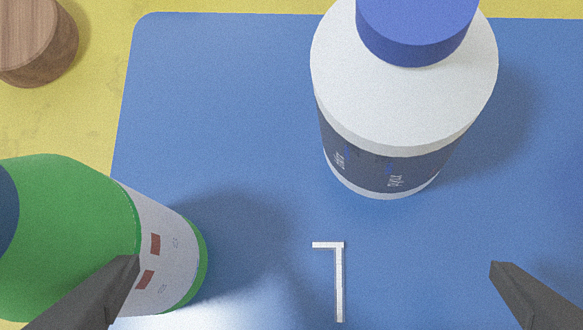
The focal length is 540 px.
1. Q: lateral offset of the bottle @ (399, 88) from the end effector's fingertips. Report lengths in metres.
0.023 meters right
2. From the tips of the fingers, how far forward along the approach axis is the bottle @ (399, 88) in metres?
0.011 meters
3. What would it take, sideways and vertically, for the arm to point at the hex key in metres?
0.013 meters right / 0.045 meters down
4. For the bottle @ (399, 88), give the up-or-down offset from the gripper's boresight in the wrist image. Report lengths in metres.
0.049 meters up
